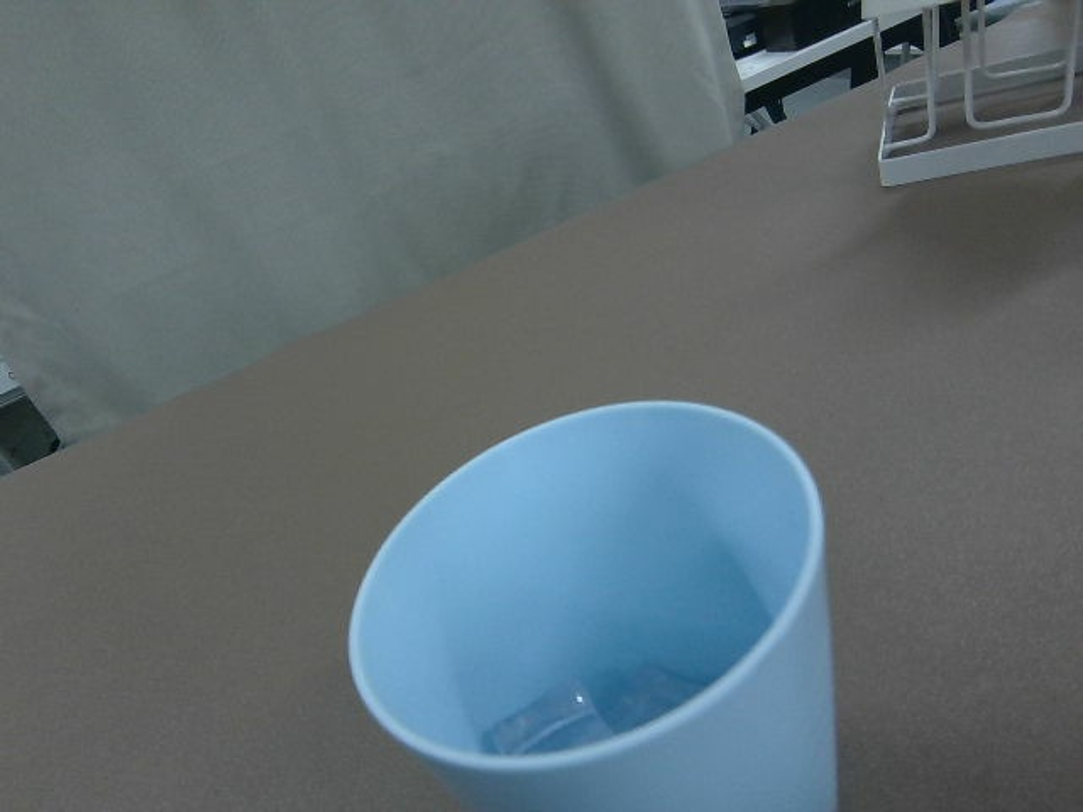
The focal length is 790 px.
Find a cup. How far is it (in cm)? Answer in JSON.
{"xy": [588, 625], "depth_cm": 17.5}
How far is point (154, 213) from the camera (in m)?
0.976
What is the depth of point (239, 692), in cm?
25.3
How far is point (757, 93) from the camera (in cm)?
117.0
